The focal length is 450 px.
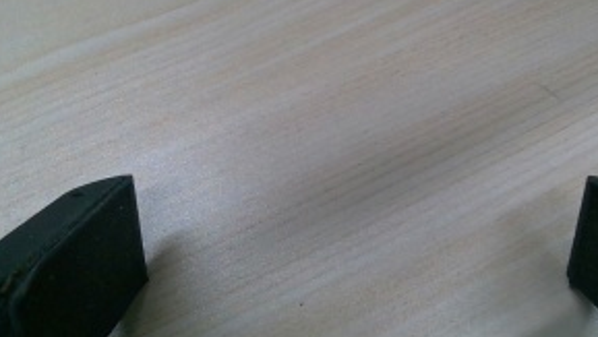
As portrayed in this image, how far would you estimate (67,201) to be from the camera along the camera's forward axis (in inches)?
3.03

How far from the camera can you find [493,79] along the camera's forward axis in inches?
4.73

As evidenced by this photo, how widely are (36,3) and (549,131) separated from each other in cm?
15.1

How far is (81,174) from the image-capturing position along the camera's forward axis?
4.40 inches

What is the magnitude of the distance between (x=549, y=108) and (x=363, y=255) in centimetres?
6.4

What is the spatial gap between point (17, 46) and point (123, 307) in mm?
90

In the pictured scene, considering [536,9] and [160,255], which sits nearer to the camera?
[160,255]

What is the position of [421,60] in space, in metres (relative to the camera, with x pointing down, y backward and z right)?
(-0.030, -0.124, 0.034)

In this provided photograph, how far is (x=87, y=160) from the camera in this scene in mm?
114

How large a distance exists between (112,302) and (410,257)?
6.1cm

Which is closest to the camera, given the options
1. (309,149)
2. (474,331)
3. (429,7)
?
(474,331)

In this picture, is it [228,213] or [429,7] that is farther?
[429,7]

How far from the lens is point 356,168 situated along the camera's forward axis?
0.110 metres

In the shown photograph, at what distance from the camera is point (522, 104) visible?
0.382 ft

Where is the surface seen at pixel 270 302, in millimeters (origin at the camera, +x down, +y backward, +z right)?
(29, -96, -6)

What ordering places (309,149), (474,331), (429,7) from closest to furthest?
(474,331)
(309,149)
(429,7)

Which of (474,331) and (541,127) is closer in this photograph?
(474,331)

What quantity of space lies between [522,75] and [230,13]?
0.278ft

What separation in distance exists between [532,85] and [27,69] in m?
0.139

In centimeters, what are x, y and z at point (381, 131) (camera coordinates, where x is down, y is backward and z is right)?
(-0.9, -11.4, 2.1)

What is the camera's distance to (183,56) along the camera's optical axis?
12.7 cm

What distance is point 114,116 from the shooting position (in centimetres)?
11.9

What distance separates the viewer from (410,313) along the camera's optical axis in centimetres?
9.4
